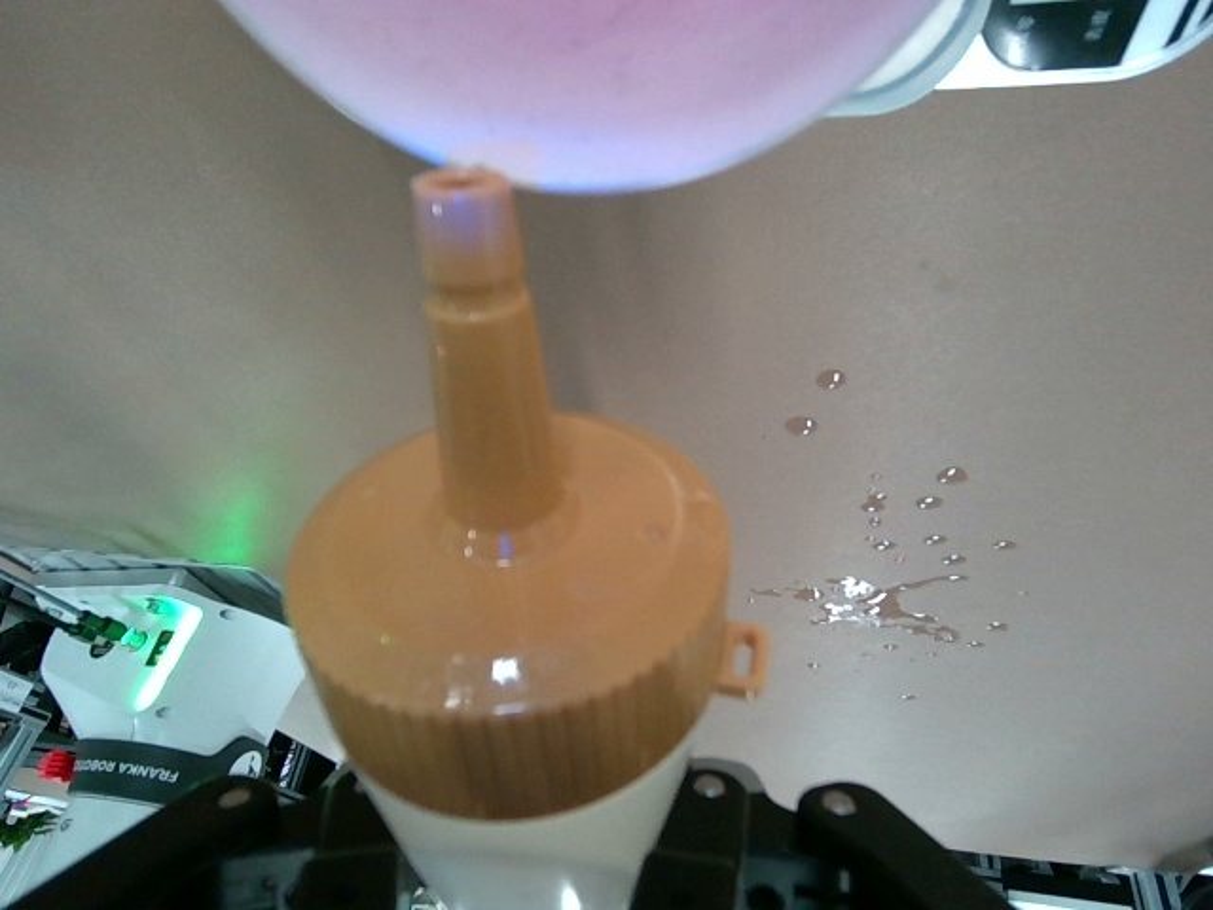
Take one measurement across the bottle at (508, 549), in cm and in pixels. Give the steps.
Actual size ≈ 6.0 cm
Edges: (311, 672), (672, 448)
Size in pixels = sqrt((672 - 311)^2 + (672 - 448)^2) = 425 px
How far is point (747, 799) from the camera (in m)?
0.12
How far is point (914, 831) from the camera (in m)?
0.10
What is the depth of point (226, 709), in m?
0.54
